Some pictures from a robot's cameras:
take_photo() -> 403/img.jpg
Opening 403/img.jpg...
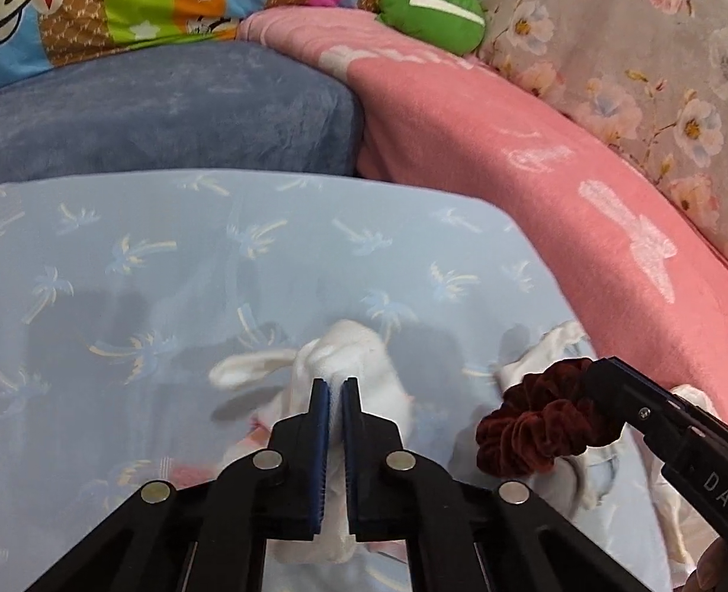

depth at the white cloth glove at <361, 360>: 14.5 cm
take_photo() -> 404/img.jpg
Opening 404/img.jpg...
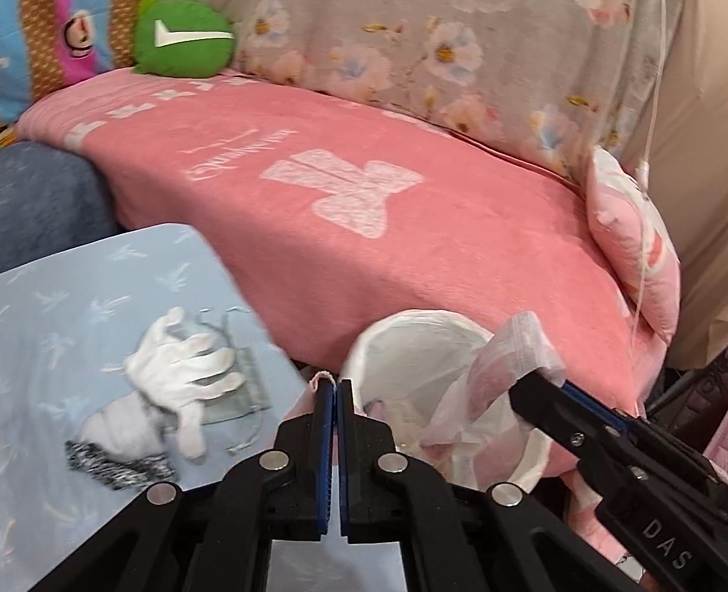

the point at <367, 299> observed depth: 48.0 cm
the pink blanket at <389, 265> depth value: 46.0 cm
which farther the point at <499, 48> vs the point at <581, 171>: the point at <581, 171>
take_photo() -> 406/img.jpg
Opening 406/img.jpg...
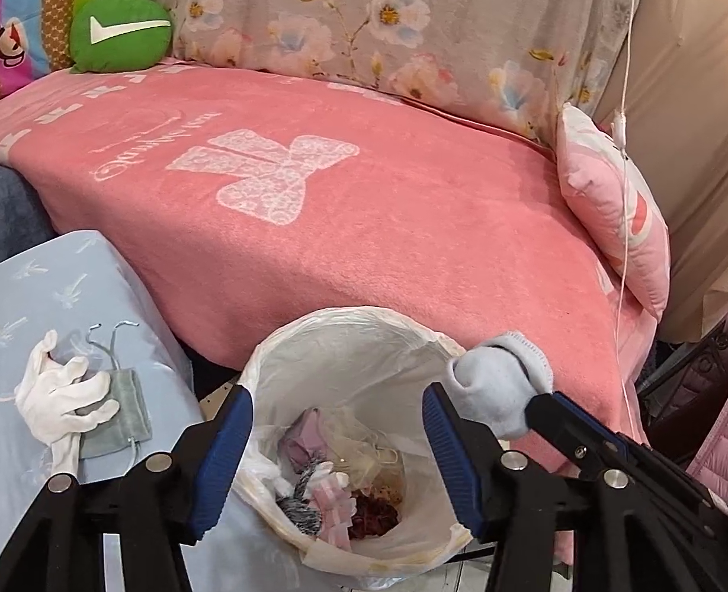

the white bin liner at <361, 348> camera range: 39.4 cm
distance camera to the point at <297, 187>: 45.8 cm
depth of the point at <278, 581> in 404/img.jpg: 20.7 cm
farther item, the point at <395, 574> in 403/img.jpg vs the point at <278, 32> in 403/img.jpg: the point at <278, 32> in 403/img.jpg
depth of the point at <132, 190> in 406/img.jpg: 38.7 cm
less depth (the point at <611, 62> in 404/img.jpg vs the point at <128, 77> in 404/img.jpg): the point at <611, 62> in 404/img.jpg
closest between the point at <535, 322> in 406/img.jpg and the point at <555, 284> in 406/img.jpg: the point at <535, 322> in 406/img.jpg
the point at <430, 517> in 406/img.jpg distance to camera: 32.0 cm
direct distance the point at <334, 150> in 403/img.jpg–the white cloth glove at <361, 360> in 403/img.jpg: 57.4 cm
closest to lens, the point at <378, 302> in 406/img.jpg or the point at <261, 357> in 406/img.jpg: the point at <261, 357> in 406/img.jpg
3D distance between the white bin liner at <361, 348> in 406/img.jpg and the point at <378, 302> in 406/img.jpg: 5.7 cm
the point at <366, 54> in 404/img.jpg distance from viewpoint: 86.7 cm
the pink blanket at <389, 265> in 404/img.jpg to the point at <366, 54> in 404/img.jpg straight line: 76.1 cm
